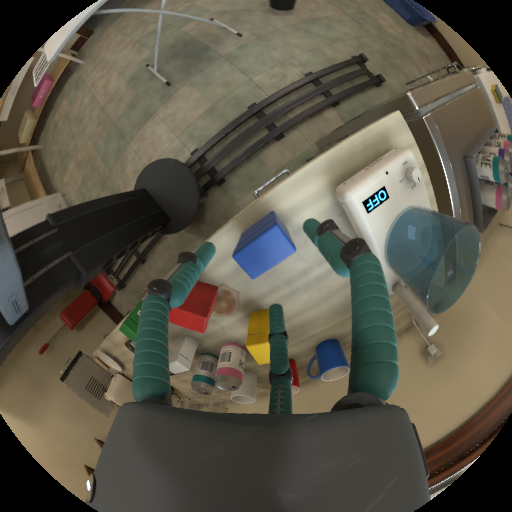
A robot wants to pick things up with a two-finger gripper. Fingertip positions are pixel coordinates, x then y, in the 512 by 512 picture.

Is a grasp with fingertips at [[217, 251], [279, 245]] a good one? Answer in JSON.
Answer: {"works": false, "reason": "finger_hits_object"}

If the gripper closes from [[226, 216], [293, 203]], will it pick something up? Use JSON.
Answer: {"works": false, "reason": "slips"}

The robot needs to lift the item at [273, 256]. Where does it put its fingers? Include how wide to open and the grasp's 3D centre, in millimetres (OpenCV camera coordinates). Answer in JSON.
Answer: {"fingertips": [[249, 219], [278, 266]], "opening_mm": 83, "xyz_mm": [12, -17, 251]}

